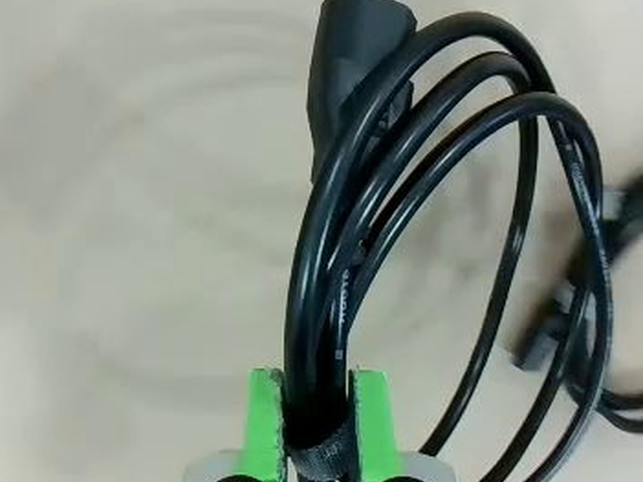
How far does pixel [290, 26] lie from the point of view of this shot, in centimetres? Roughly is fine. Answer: 23 centimetres.
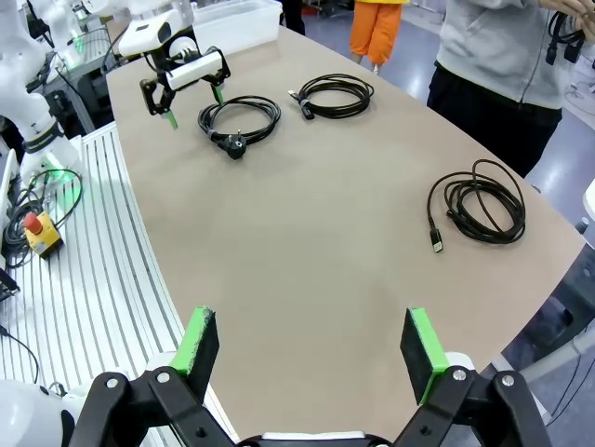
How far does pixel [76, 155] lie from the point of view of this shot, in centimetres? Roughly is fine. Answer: 84 centimetres.
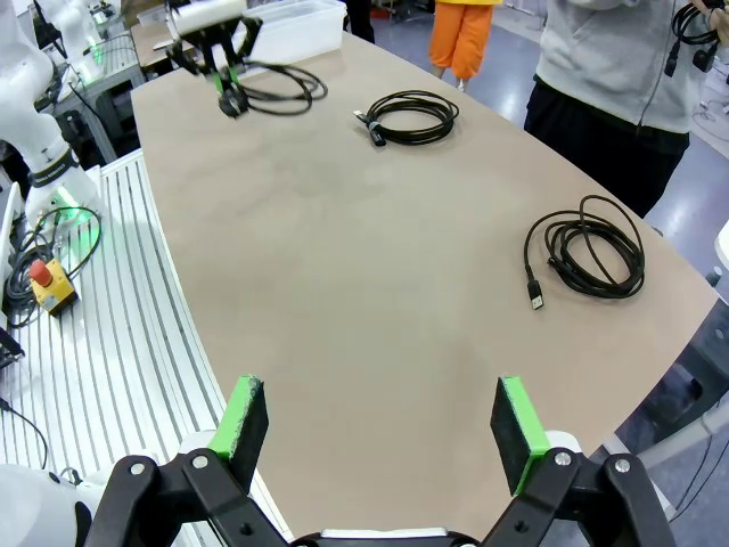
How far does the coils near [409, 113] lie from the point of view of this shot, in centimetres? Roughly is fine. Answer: 69 centimetres.
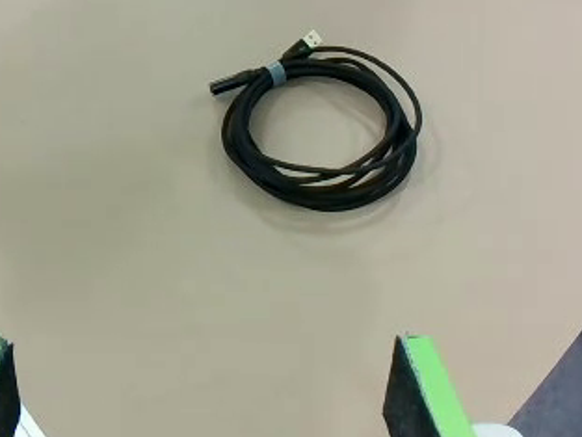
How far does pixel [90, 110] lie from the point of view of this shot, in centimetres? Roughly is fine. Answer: 50 centimetres.
